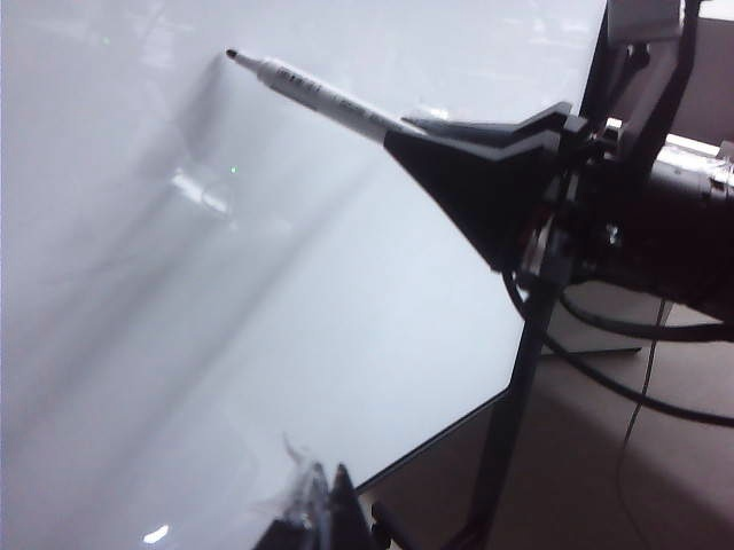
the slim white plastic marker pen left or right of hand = Left
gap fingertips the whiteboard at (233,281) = 26.8 cm
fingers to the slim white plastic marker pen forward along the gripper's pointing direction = 20.4 cm
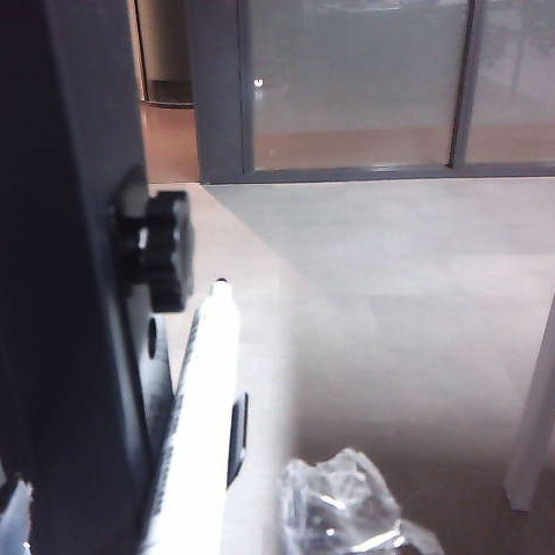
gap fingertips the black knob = 3.9 cm
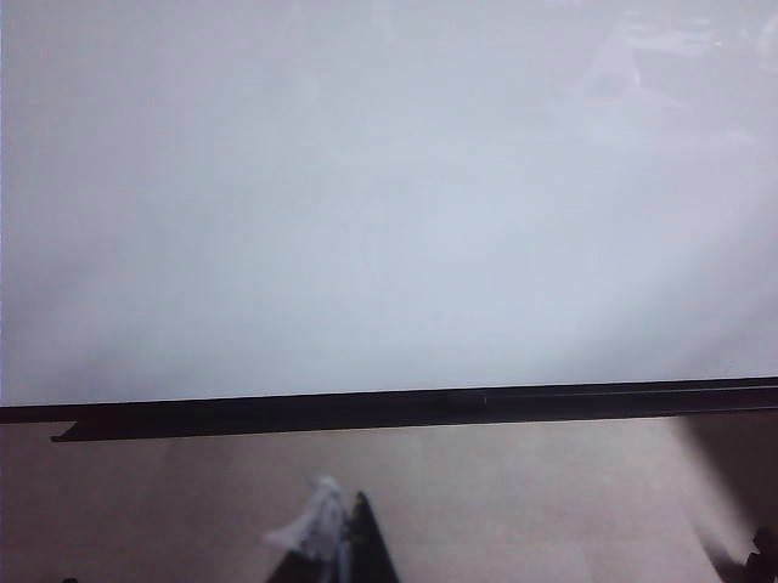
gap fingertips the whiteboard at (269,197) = 32.1 cm
